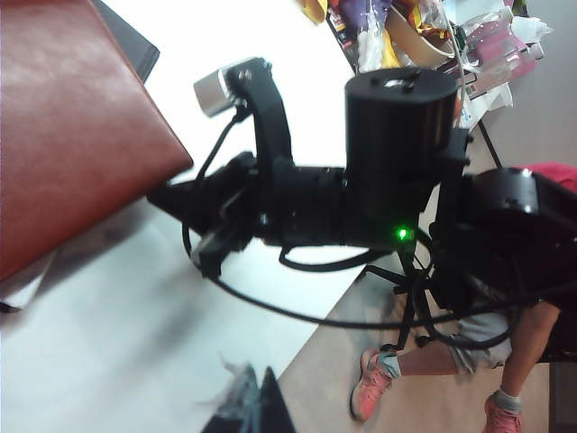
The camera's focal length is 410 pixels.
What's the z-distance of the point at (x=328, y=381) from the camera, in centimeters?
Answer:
Approx. 158.5 cm
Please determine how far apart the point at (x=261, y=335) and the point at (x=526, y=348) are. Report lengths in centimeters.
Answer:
Approx. 134.4 cm
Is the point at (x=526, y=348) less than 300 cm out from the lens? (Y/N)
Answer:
Y
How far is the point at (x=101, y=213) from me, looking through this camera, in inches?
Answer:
Approx. 10.2 in
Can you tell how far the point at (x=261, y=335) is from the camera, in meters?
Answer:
Approx. 0.391 m
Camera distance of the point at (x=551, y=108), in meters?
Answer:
Approx. 2.660 m
